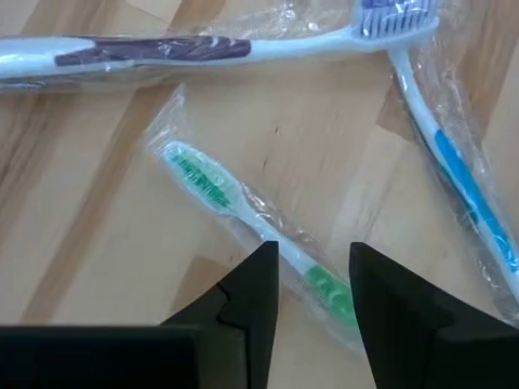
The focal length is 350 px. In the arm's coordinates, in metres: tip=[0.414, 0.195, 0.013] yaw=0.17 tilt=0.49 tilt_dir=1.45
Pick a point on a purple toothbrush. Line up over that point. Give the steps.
Purple toothbrush: pixel (151, 49)
Spot straight below the gripper: (300, 251)
Gap right in the image ~ -0.053 m
Gap up in the image ~ 0.068 m
Image right, in the arm's axes = (cos(yaw), sin(yaw)) = (cos(0.17), sin(0.17)) = (0.986, 0.169)
Image up, in the arm's axes = (-sin(yaw), cos(yaw)) = (-0.169, 0.986)
Move = gap right * image right + gap up * image up = -0.053 * (0.986, 0.169) + 0.068 * (-0.169, 0.986) = (-0.064, 0.058) m
Target = tip + move = (0.414, 0.195) + (-0.064, 0.058) = (0.350, 0.253) m
Distance to move = sqrt((-0.064)**2 + 0.058**2) = 0.086 m
Lined up to begin with (within 0.02 m)? 0.086 >= 0.02, so no
